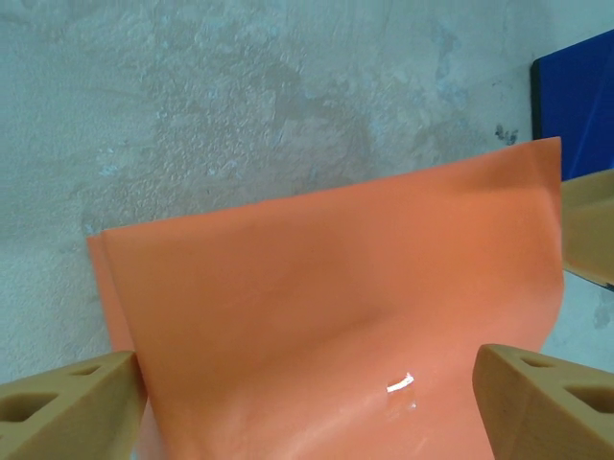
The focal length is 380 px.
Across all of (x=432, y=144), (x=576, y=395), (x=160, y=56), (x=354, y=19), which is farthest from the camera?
(x=432, y=144)

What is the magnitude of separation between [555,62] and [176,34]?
297 millimetres

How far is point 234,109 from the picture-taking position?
0.584 feet

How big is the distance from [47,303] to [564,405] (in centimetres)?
15.8

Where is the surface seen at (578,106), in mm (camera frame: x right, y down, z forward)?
(214, -94, 286)

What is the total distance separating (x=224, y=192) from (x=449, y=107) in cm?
17.7

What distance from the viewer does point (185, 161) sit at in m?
0.165

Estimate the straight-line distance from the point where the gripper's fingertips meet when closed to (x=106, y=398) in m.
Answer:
0.045

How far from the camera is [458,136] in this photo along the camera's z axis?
0.865 feet

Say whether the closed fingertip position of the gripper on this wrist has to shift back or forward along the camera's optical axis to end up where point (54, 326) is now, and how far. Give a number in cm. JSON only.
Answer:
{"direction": "forward", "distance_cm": 4.4}

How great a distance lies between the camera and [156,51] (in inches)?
6.32

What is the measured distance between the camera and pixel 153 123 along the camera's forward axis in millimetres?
159

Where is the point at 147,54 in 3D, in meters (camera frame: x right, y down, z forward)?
(-0.067, -0.074, 0.158)

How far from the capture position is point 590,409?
0.202 ft

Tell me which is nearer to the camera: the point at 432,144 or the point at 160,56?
the point at 160,56

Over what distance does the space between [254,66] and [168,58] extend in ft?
0.136

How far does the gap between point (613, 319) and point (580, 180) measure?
0.960ft

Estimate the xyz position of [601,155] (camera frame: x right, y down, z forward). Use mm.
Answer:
(222, -54, 275)

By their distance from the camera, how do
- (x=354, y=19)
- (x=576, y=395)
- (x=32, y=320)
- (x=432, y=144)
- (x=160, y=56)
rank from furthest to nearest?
1. (x=432, y=144)
2. (x=354, y=19)
3. (x=160, y=56)
4. (x=32, y=320)
5. (x=576, y=395)

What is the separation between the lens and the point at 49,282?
13.8 cm

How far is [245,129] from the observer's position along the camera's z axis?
0.181m

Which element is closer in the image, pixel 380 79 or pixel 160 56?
pixel 160 56

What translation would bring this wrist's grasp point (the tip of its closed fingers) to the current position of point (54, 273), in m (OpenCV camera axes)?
(-0.094, -0.017, 0.045)

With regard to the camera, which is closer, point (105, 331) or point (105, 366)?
point (105, 366)

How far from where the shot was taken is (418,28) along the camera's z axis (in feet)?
0.812

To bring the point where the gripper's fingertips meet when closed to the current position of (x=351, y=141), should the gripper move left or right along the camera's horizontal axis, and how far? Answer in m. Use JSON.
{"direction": "right", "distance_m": 0.027}
